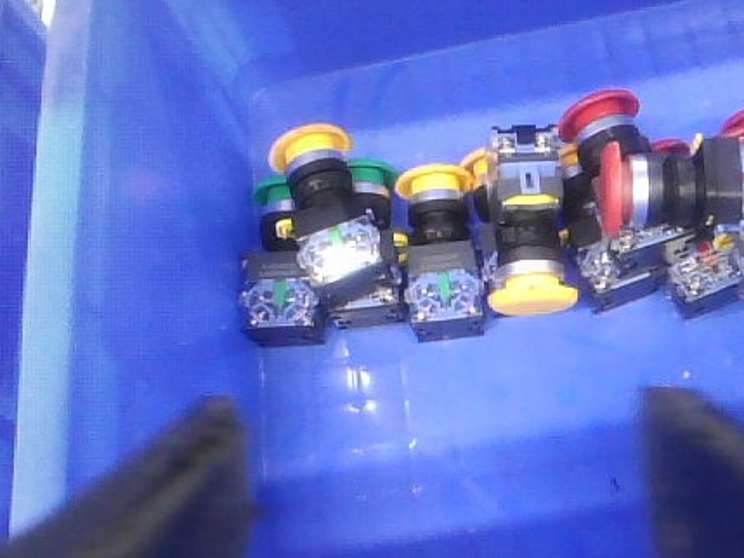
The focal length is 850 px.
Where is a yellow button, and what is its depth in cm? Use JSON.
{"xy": [528, 295], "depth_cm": 35.2}
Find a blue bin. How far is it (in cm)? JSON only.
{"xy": [450, 543], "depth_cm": 36.6}
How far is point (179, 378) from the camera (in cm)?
31.9
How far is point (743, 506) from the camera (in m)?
0.090
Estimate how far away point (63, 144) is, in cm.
28.0
